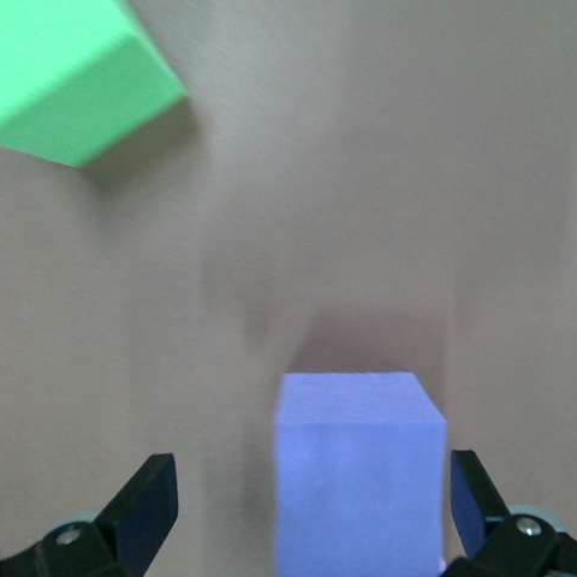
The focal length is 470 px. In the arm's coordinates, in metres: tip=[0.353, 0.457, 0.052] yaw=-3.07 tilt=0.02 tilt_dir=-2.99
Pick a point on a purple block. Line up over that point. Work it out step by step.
Purple block: at (361, 435)
Going straight down, the gripper lands at: (313, 459)
Error right in the picture ~ 0.017 m
Error up in the picture ~ 0.011 m
Picture right, in the arm's axes = (cos(yaw), sin(yaw)) = (cos(-3.07), sin(-3.07)) = (-0.997, -0.072)
Picture up, in the arm's axes = (-sin(yaw), cos(yaw)) = (0.072, -0.997)
Move = error right * picture right + error up * picture up = 0.017 * (-0.997, -0.072) + 0.011 * (0.072, -0.997) = (-0.016, -0.012) m
Goal = tip + move = (0.353, 0.457) + (-0.016, -0.012) = (0.337, 0.445) m
Distance to move = sqrt((-0.016)**2 + (-0.012)**2) = 0.02000 m
Lined up before the move (within 0.02 m)? 0.02000 >= 0.02, so no
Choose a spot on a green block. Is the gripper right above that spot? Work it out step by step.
Green block: at (59, 77)
Going straight down, the gripper lands at: (313, 459)
Error right in the picture ~ -0.075 m
Error up in the picture ~ 0.128 m
Picture right, in the arm's axes = (cos(yaw), sin(yaw)) = (cos(-3.07), sin(-3.07)) = (-0.997, -0.072)
Picture up, in the arm's axes = (-sin(yaw), cos(yaw)) = (0.072, -0.997)
Move = error right * picture right + error up * picture up = -0.075 * (-0.997, -0.072) + 0.128 * (0.072, -0.997) = (0.084, -0.122) m
Goal = tip + move = (0.353, 0.457) + (0.084, -0.122) = (0.437, 0.335) m
Distance to move = sqrt(0.084**2 + (-0.122)**2) = 0.148 m
Lined up (within 0.02 m)? 0.148 >= 0.02, so no
